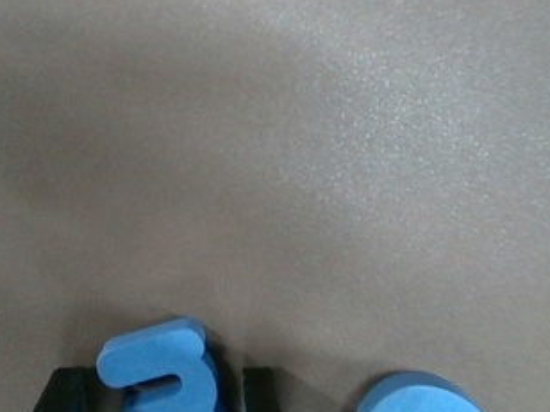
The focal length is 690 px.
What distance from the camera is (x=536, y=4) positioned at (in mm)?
146

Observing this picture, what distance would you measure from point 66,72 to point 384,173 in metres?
0.070

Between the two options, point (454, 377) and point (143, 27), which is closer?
point (143, 27)

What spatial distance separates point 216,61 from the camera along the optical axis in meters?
0.141

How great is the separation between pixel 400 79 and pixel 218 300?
0.199 feet

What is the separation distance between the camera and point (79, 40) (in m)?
0.137

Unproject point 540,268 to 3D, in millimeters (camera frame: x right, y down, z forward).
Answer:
(57, 13, 156)

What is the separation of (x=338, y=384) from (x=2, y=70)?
9.9cm

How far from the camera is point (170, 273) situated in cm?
14.8

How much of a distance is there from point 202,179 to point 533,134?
7.1 cm

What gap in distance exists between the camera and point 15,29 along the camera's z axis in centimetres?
13.6

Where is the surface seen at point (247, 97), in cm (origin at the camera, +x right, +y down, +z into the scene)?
(-0.6, -2.3, 14.3)

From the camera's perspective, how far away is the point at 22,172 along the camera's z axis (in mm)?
141

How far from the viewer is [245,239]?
0.487 feet

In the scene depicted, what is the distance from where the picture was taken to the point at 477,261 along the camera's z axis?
0.154 m

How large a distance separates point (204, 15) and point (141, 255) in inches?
2.06

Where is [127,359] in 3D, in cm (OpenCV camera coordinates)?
(-3.1, 3.2, 14.4)

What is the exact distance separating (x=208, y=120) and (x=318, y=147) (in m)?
0.024

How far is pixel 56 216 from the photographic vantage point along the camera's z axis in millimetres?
143
